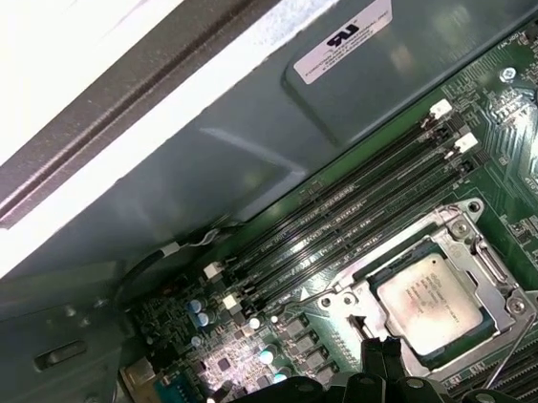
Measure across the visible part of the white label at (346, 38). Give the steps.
True size ≈ 2.9 cm
Opposite edges: (300, 75), (391, 4)
Apparent size = √((391 - 300)² + (75 - 4)²) = 115 px
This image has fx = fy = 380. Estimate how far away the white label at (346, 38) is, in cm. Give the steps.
Distance from the camera = focal length · true size / apparent size = 380 · 2.9 / 115 = 9.6 cm
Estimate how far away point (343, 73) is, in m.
0.119
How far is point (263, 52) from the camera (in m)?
0.066
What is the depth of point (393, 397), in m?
0.107
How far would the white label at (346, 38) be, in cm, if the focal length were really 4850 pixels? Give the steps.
Distance from the camera = focal length · true size / apparent size = 4850 · 2.9 / 115 = 122.3 cm
